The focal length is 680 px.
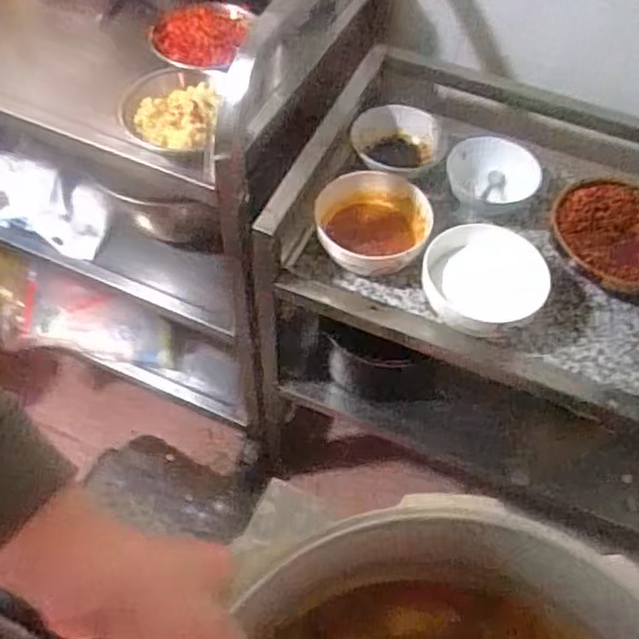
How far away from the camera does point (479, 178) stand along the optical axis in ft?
3.158

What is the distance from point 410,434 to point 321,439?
32.9cm

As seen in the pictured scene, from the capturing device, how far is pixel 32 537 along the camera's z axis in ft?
1.173

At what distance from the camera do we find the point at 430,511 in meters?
0.436

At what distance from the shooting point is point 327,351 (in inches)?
40.03

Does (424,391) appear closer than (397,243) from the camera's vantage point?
No

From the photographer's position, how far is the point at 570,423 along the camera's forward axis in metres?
0.994

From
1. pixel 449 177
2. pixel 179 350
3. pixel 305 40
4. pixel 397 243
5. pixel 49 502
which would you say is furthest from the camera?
pixel 179 350

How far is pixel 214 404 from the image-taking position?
131.5cm

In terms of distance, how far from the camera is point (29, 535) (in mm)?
357

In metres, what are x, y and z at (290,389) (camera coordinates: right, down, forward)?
(-0.045, 0.111, 1.096)

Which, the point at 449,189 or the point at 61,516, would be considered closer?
the point at 61,516

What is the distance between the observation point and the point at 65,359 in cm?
149.2

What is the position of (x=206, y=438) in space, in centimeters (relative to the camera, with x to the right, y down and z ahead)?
(-23.7, 25.0, 145.8)

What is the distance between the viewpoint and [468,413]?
3.381 ft

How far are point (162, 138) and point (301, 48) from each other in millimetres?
408

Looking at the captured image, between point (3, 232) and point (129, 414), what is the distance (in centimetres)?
53.1

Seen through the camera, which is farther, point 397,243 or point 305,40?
point 305,40

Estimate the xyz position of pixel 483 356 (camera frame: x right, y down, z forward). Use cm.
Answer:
(19.7, 4.4, 81.7)

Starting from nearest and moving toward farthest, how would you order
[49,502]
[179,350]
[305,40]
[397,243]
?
[49,502], [397,243], [305,40], [179,350]

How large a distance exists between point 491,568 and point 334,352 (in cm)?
53.4

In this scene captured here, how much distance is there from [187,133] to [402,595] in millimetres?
541

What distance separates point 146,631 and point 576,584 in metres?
0.298
